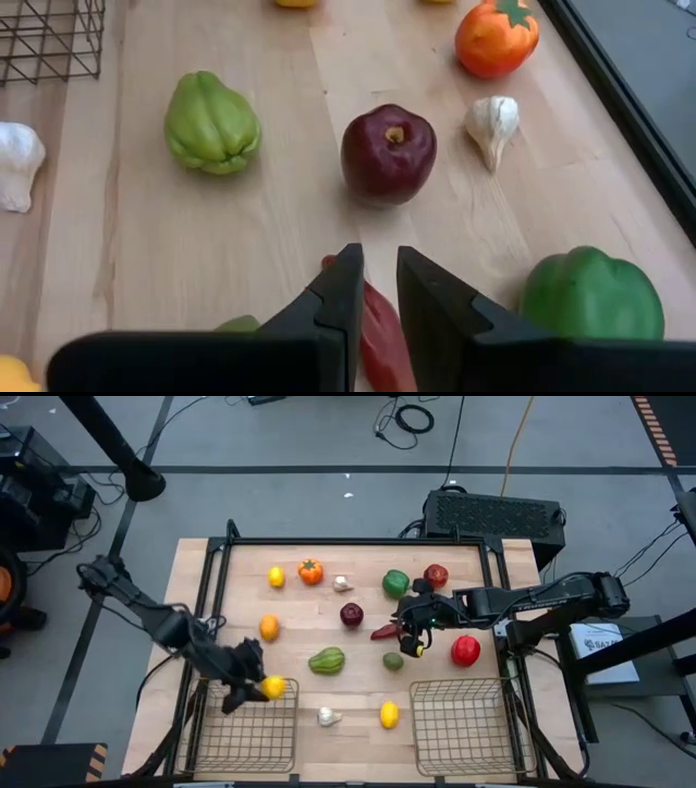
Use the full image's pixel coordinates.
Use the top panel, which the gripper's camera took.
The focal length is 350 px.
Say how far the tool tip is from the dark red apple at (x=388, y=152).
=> 139 mm
